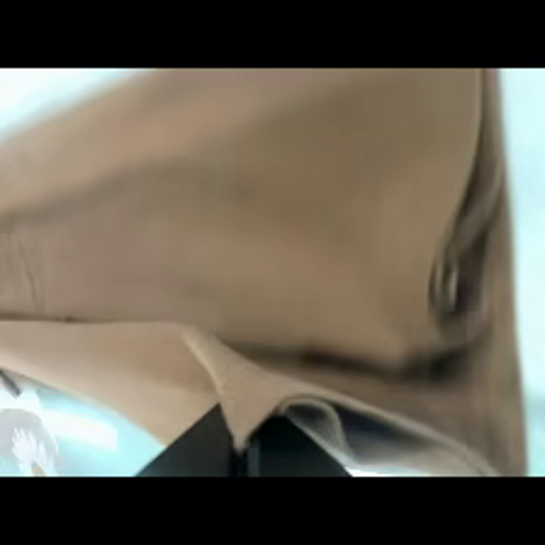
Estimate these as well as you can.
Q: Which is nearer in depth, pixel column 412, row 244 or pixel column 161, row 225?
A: Pixel column 412, row 244
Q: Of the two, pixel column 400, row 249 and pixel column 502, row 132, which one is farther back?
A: Pixel column 400, row 249
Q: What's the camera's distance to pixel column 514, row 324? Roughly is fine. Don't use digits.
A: Twenty centimetres
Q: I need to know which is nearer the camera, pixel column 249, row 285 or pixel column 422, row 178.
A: Pixel column 422, row 178
